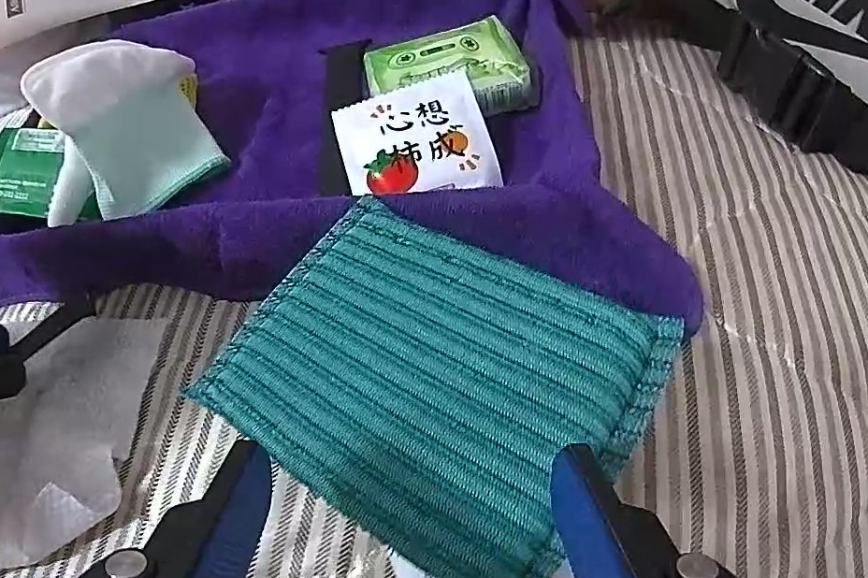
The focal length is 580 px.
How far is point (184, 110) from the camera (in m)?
0.27
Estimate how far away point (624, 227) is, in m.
0.19
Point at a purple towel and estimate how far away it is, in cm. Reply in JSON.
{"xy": [240, 229], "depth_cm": 21.3}
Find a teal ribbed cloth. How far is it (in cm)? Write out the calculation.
Location: (417, 377)
Edges: (345, 514), (532, 270)
Size in the image = √((532 − 345)² + (514 − 270)²) = 307 px
Physical size ≈ 8.3 cm
Distance from the camera = focal length × physical size ÷ size in the image = 580 × 8.3 ÷ 307 = 15.7 cm
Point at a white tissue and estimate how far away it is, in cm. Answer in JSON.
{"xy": [7, 486], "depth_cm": 19.9}
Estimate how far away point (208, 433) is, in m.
0.20
